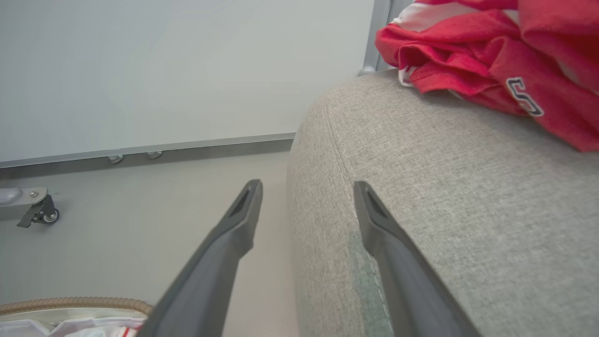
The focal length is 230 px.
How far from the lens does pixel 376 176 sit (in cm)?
14.5

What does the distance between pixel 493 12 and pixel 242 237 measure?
0.203 metres

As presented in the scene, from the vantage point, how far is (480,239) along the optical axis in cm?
10.2

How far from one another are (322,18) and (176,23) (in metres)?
0.260

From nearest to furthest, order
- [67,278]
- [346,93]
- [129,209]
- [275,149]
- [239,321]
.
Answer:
[346,93]
[239,321]
[67,278]
[129,209]
[275,149]

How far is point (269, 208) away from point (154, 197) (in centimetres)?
28.4

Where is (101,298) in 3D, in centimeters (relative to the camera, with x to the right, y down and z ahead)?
(-23.9, 15.8, 26.4)

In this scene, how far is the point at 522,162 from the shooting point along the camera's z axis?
0.123 meters

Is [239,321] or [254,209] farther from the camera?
[239,321]

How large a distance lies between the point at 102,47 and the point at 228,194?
14.62 inches

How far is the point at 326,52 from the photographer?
0.465 m

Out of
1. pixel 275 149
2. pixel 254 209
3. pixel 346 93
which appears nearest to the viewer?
pixel 254 209

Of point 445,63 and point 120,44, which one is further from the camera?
point 120,44

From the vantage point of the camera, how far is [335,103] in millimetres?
219

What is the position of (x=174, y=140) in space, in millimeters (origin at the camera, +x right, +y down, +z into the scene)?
(-307, -68, 561)

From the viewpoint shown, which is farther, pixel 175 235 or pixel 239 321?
pixel 175 235

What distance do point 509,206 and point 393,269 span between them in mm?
84

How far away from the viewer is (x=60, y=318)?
26.5cm

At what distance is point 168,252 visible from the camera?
45.3 centimetres

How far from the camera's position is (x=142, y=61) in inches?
16.72

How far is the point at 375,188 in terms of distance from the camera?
14.0 cm

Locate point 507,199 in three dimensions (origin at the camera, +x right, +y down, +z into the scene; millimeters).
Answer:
(103, 16, 110)

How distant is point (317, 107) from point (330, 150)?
0.072m
